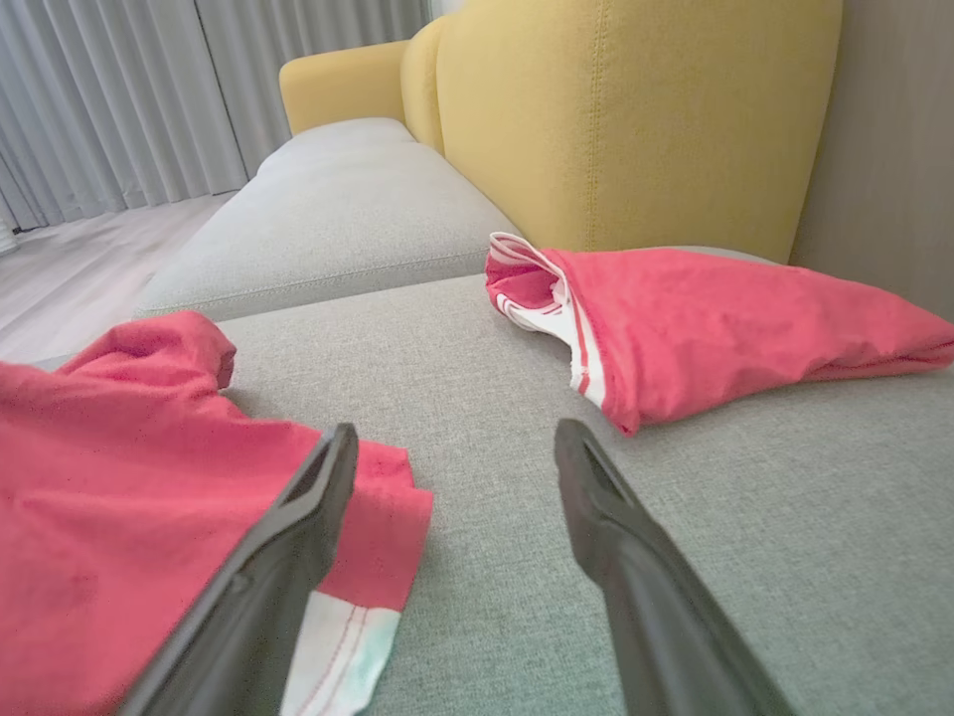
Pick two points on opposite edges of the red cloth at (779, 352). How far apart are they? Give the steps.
Physical size ≈ 21.3 cm
Edges: (542, 332), (942, 367)
Size in pixels = √((942 - 542)² + (367 - 332)²) = 402 px
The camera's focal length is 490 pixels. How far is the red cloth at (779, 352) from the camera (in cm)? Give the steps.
Depth = focal length · physical size / size in pixels = 490 · 21.3 / 402 = 26.0 cm
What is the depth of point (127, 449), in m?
0.212
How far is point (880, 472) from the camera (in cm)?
20.6
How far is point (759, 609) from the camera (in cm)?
16.7
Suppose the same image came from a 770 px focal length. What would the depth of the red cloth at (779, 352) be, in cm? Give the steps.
Depth = focal length · physical size / size in pixels = 770 · 21.3 / 402 = 40.8 cm
